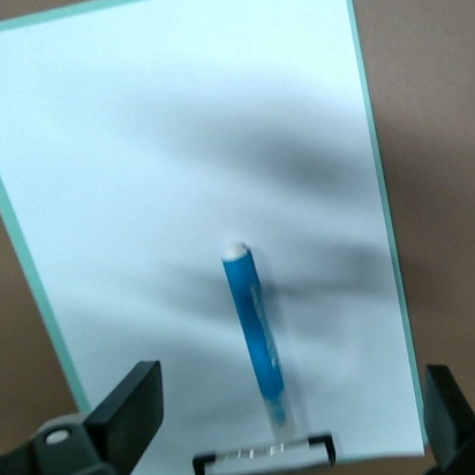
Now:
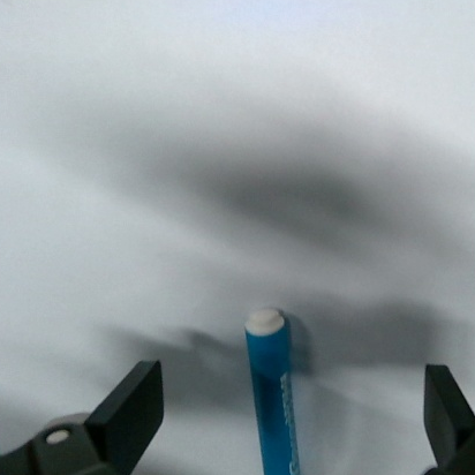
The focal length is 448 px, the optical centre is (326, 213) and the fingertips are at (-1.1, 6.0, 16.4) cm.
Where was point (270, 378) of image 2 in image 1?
[244, 294]
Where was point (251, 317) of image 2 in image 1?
[224, 249]
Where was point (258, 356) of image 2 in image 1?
[233, 277]
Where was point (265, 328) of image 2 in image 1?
[234, 255]
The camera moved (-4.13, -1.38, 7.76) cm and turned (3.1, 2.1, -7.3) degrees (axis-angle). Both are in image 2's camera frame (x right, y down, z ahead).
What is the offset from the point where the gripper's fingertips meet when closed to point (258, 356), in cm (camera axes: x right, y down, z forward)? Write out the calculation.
In image 1: (233, 277)
Lens distortion: small
Corrected for the turn = (233, 277) rotated by (-3.1, -2.1, 7.3) degrees = (206, 289)
Parallax in y = 289 - 356 = -67 px
Pixels from centre = 289 - 213 = 76 px
Depth = (focal length * move down - pixels from centre * move ahead) / parallax = (448 * (-1.38) - 76 * 7.76) / (-67) = (-618.24 - 589.76) / (-67) = -1208 / (-67) = 18.0 cm
Right of the camera = (x - centre x) * depth / focal length = (258 - 326) * 18.0 / 448 = -2.7 cm
Down from the camera = (y - centre y) * depth / focal length = (356 - 213) * 18.0 / 448 = 5.7 cm
Offset = (right, down, depth) - fingertips = (-2.7, 5.7, 18.0) - (-1.1, 6.0, 16.4) = (-1.6, -0.3, 1.6) cm
Between the fingers? no
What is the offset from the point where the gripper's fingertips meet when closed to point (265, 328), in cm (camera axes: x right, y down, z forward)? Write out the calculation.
In image 1: (234, 255)
Lens distortion: small
Corrected for the turn = (234, 255) rotated by (-3.1, -2.1, 7.3) degrees = (210, 267)
Parallax in y = 267 - 328 = -61 px
Pixels from centre = 267 - 213 = 54 px
Depth = (focal length * move down - pixels from centre * move ahead) / parallax = (448 * (-1.38) - 54 * 7.76) / (-61) = (-618.24 - 419.04) / (-61) = -1037.28 / (-61) = 17.0 cm
Right of the camera = (x - centre x) * depth / focal length = (265 - 326) * 17.0 / 448 = -2.3 cm
Down from the camera = (y - centre y) * depth / focal length = (328 - 213) * 17.0 / 448 = 4.4 cm
Offset = (right, down, depth) - fingertips = (-2.3, 4.4, 17.0) - (-1.1, 6.0, 16.4) = (-1.2, -1.6, 0.6) cm
Between the fingers? maybe
